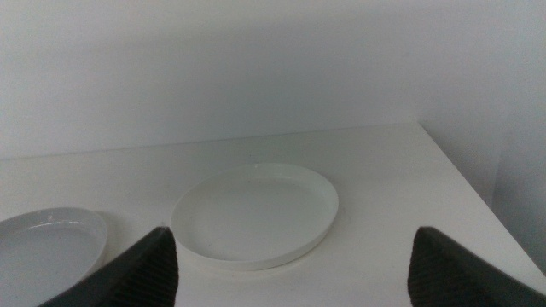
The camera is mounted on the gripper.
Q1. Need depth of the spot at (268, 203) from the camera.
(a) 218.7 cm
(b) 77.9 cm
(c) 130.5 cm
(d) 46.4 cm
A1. (d)

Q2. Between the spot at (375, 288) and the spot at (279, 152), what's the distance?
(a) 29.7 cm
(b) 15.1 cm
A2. (a)

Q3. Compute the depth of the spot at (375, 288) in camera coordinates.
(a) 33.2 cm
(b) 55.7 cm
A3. (a)

